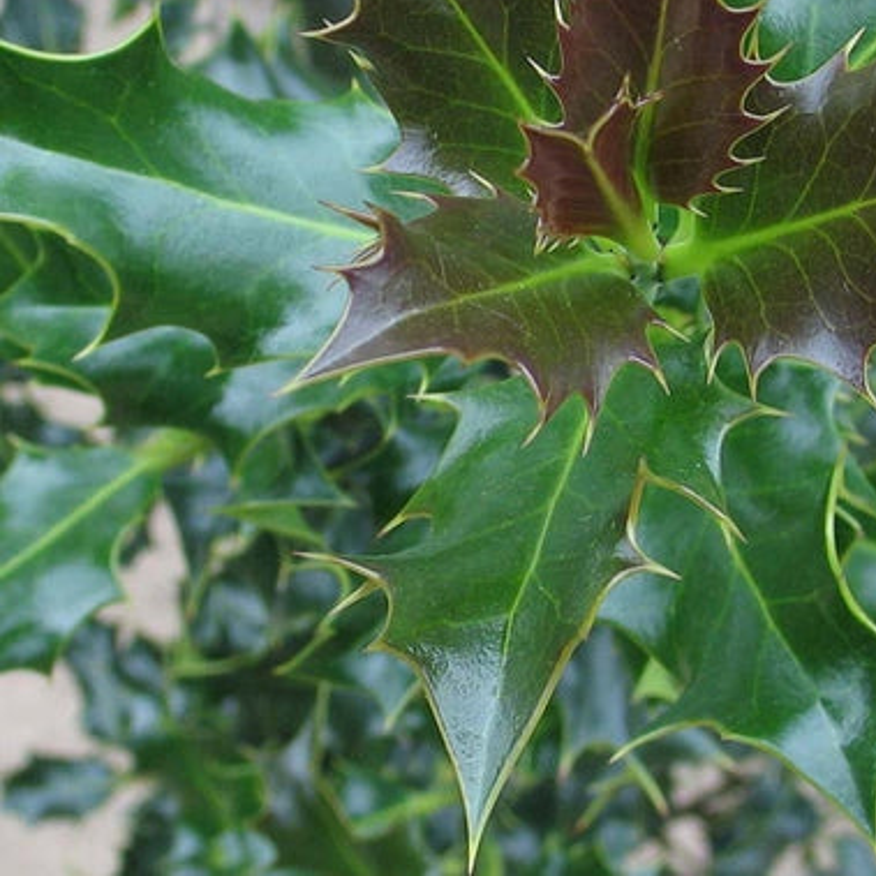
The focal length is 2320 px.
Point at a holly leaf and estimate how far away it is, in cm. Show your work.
Pixel: (770, 609)
Opposite edges: (766, 377), (867, 830)
Apparent size = √((867 - 766)² + (830 - 377)²) = 464 px
Actual size ≈ 6.0 cm
Depth = focal length · actual size / apparent size = 2320 · 6.0 / 464 = 30.0 cm
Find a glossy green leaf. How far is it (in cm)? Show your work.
Pixel: (537, 546)
Opposite edges: (435, 713), (666, 347)
Apparent size = √((666 - 435)² + (713 - 347)²) = 433 px
Actual size ≈ 5.0 cm
Depth = focal length · actual size / apparent size = 2320 · 5.0 / 433 = 26.8 cm
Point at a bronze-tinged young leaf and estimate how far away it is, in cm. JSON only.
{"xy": [860, 211], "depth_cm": 26.2}
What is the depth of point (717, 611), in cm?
30.3
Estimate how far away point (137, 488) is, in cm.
37.5
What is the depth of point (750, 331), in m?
0.270
